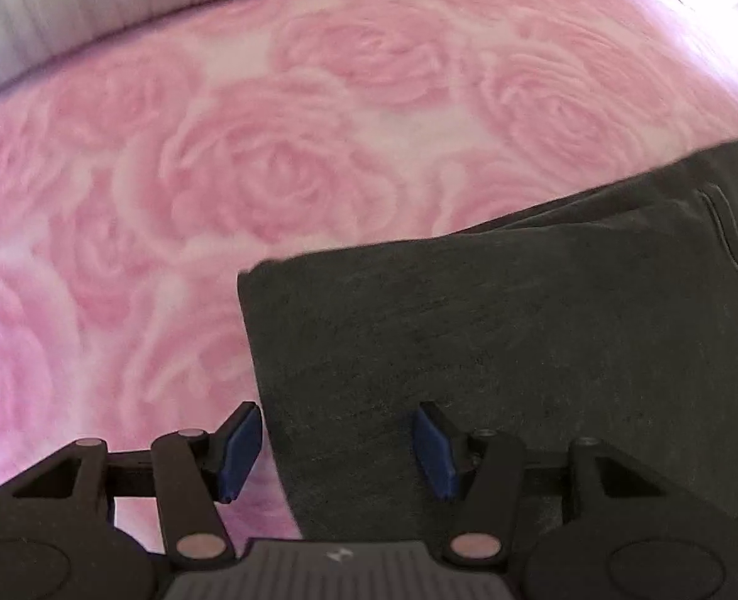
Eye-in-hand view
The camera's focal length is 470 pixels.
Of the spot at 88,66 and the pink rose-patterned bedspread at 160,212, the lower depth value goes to the pink rose-patterned bedspread at 160,212.
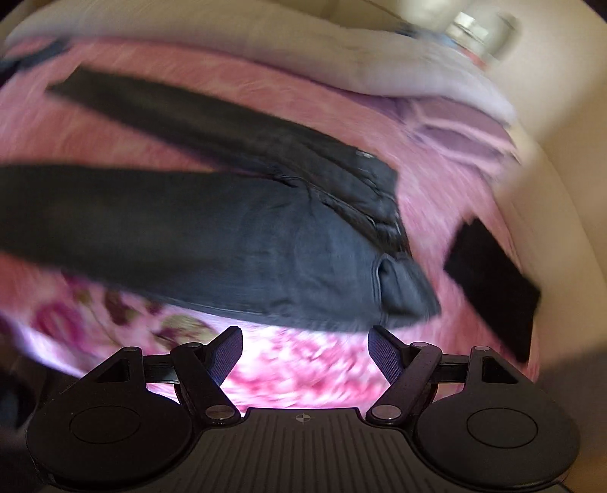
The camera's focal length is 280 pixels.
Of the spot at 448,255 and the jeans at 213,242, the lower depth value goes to the jeans at 213,242.
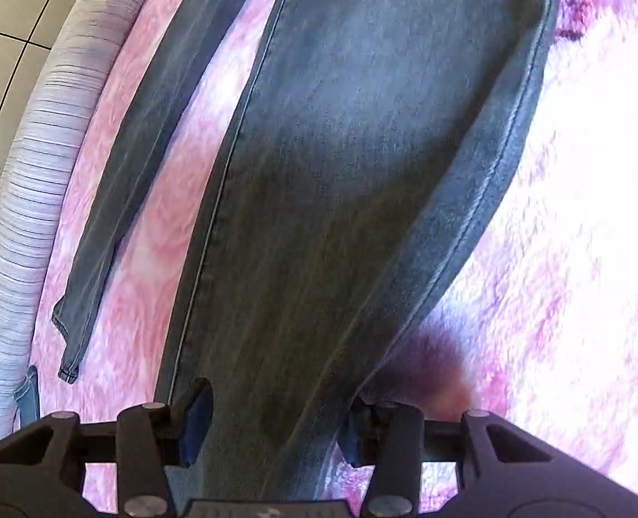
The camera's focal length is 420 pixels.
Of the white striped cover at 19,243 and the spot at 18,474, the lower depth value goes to the spot at 18,474.
